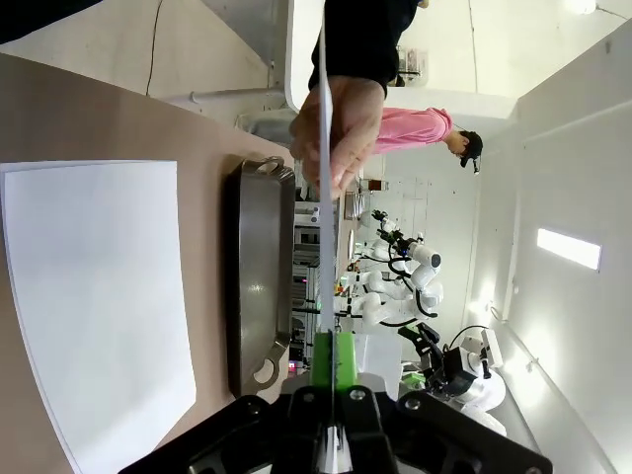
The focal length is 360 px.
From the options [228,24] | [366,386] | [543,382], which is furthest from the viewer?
[543,382]

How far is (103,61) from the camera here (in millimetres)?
1150

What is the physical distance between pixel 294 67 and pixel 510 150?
3684 mm

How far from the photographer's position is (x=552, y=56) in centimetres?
369.0

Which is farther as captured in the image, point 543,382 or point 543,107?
point 543,107

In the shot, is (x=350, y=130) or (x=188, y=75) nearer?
(x=350, y=130)

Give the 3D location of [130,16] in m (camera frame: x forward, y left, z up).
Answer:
(1.236, 0.831, 1.016)

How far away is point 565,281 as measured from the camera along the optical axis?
2.454 m

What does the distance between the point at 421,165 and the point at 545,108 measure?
7.412 ft

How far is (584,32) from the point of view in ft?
10.573

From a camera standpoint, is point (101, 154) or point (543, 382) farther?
point (543, 382)

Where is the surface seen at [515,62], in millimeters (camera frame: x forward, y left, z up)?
(3930, -2779, 2447)

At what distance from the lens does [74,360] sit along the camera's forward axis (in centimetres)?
22.0

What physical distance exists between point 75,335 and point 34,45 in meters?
1.191

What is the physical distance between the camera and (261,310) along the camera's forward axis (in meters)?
0.649

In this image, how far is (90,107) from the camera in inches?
8.73

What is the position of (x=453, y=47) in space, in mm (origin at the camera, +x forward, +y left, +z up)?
(4217, -1949, 2689)

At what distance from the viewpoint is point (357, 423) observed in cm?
8.5

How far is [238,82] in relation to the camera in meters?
2.440

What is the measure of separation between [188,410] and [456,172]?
4.995m

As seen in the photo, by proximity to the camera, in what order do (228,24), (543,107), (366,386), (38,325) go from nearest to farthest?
(366,386) < (38,325) < (228,24) < (543,107)

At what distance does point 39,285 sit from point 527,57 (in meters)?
5.453

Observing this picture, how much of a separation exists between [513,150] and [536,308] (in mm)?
1762
